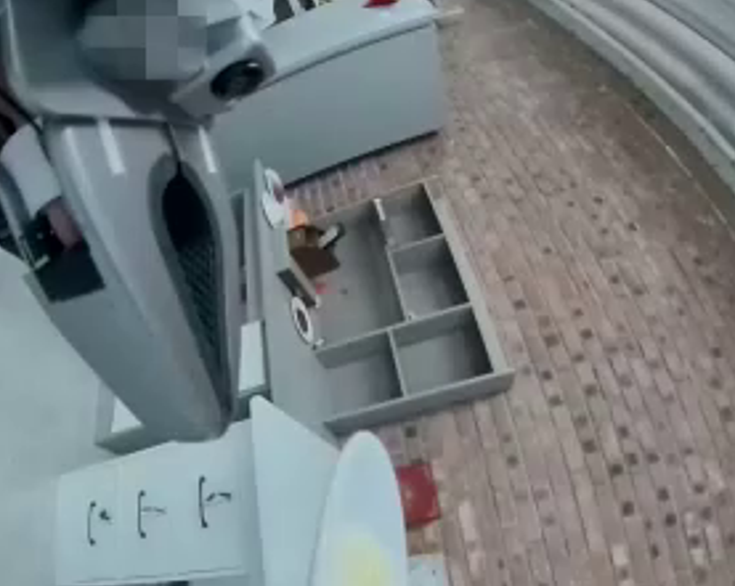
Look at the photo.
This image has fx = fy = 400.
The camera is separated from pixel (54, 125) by 3in.
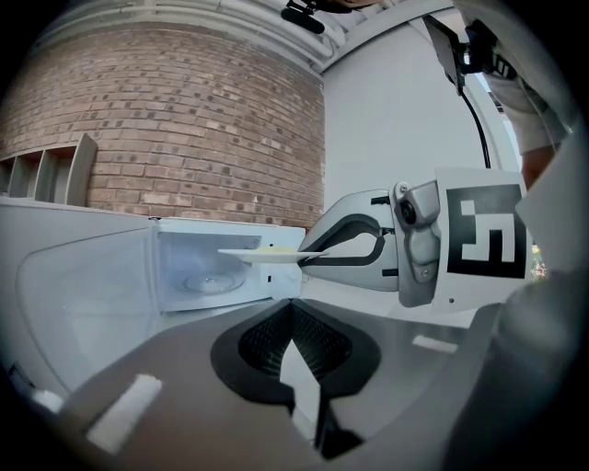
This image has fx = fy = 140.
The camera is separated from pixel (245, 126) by 25in.
